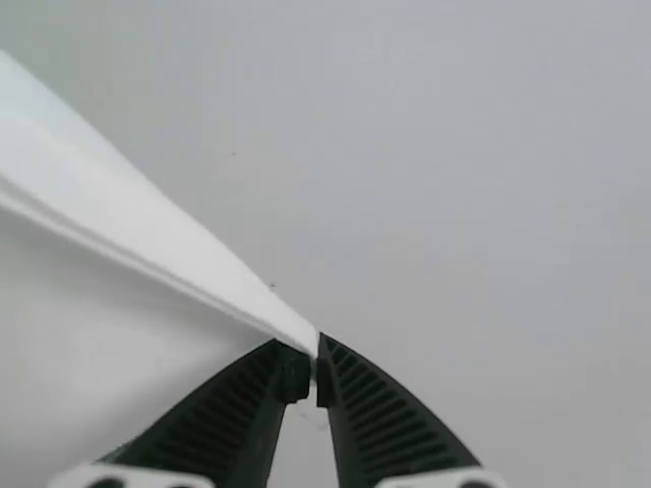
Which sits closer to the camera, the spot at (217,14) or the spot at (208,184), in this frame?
the spot at (217,14)
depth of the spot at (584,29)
about 0.214 meters
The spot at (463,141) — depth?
about 0.229 meters
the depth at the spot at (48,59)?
about 0.214 meters
